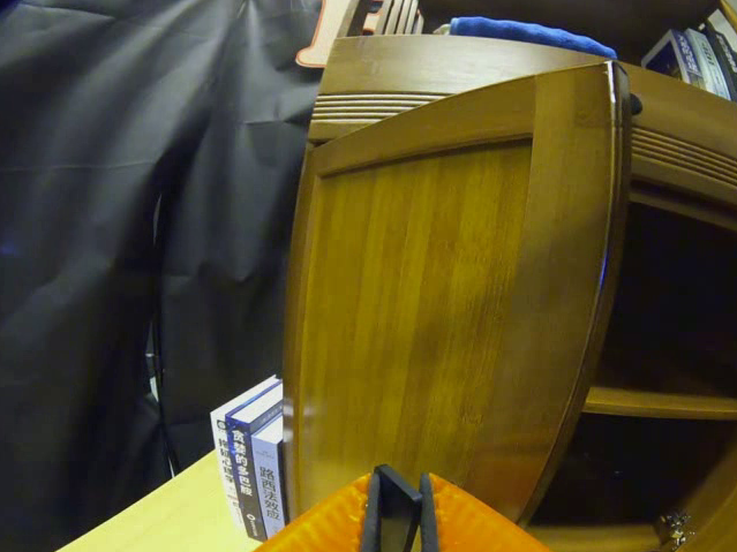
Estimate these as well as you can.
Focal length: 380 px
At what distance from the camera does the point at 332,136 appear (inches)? 12.3 inches.
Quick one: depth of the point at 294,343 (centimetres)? 31.9 centimetres.
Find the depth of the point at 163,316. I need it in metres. 0.653 metres.
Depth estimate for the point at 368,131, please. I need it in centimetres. 23.8 centimetres.
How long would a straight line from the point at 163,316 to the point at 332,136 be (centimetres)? 55.7 centimetres.
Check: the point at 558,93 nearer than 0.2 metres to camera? Yes.
